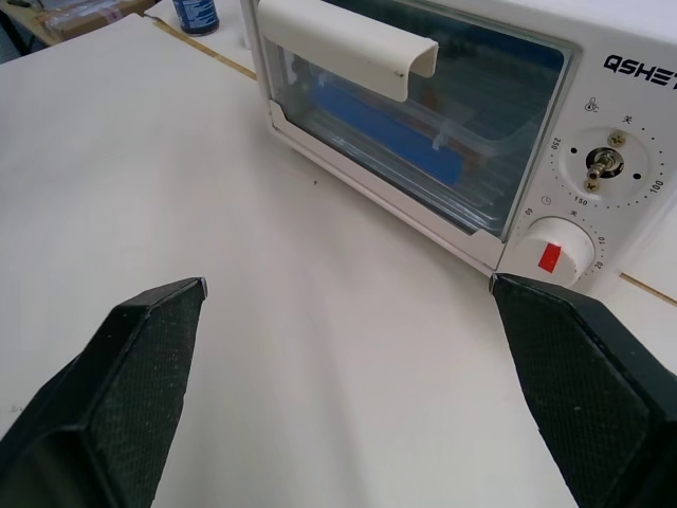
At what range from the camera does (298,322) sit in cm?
30.9

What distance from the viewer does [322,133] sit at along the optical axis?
36.6 centimetres

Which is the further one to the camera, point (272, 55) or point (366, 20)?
point (272, 55)

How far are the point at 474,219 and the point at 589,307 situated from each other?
21.4 cm

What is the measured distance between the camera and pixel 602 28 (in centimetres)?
16.3

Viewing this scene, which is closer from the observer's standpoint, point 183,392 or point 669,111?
point 183,392

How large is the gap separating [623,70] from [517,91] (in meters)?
0.052

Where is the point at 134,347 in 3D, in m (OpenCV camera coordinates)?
(-0.032, 0.016, 0.068)

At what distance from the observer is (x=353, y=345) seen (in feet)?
0.960

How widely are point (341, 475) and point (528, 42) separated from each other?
24.6cm

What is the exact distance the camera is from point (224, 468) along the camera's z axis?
0.815ft

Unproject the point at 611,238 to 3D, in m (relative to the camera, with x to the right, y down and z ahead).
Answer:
(0.142, -0.006, 0.209)

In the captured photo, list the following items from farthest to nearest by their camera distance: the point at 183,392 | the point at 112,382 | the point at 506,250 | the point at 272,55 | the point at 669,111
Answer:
the point at 272,55 → the point at 506,250 → the point at 669,111 → the point at 183,392 → the point at 112,382

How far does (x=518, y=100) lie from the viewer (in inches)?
8.40

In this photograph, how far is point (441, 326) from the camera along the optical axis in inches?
11.56

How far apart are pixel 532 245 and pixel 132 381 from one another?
0.220 meters

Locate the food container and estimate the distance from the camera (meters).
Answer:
(391, 132), 0.303 meters

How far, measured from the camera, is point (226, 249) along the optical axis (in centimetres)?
36.0
